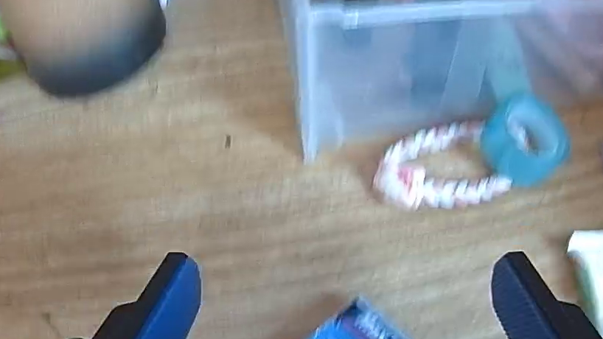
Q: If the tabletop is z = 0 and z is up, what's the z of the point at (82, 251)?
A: Around 0 inches.
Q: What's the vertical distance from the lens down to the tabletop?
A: Around 6 inches.
